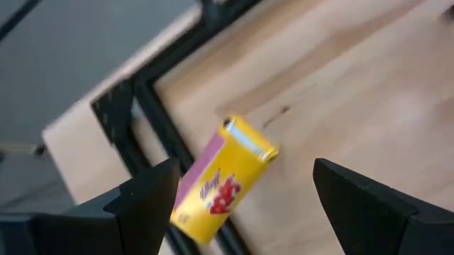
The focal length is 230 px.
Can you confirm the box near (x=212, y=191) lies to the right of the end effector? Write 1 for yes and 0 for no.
0
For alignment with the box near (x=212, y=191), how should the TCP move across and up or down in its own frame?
20 mm left, then 24 mm down.
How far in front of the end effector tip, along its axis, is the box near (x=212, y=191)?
17 mm forward.
